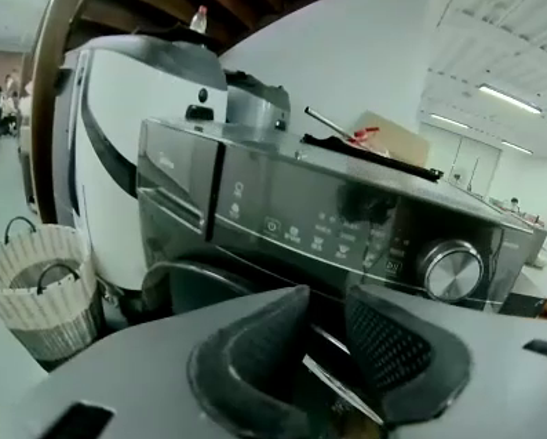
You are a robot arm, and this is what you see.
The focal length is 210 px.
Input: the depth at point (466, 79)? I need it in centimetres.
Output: approximately 198.0 centimetres
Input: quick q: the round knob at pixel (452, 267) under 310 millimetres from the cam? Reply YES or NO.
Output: YES
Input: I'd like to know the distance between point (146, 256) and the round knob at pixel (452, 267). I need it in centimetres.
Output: approximately 51.3 centimetres
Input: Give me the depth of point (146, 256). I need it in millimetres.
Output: approximately 430 millimetres
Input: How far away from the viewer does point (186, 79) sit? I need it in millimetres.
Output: approximately 569 millimetres
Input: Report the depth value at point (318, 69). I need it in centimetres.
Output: approximately 129.1 centimetres
